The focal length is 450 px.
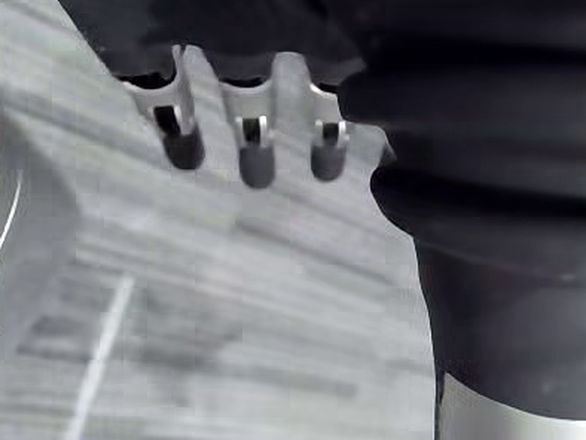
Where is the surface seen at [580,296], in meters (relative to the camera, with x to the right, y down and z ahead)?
(0.040, 0.011, 0.062)

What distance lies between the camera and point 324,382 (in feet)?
2.604

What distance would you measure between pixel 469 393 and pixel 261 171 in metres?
0.183

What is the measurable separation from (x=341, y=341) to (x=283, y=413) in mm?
162

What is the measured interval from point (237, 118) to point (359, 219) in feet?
2.098

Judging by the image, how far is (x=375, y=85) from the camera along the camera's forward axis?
0.070m

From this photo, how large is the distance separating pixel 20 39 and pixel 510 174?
2.030 feet

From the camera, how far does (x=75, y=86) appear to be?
0.568 meters

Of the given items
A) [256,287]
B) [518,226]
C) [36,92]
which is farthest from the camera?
[256,287]

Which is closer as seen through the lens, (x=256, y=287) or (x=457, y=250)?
(x=457, y=250)

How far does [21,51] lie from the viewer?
0.541 m

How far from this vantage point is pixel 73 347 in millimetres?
581

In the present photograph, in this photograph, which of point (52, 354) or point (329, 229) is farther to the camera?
point (329, 229)

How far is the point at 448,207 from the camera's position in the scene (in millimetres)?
67

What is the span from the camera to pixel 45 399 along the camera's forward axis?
1.862 ft

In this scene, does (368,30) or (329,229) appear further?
(329,229)

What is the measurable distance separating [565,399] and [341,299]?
2.419 ft

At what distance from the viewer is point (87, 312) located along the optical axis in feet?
1.928

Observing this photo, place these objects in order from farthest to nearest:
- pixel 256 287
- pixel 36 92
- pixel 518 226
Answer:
pixel 256 287 > pixel 36 92 > pixel 518 226

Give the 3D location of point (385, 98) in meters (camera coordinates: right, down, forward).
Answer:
(0.014, -0.018, 0.069)

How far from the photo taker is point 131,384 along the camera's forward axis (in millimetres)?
621

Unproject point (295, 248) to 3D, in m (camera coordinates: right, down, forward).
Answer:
(0.004, 0.048, 0.738)

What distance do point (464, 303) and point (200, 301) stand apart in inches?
24.50
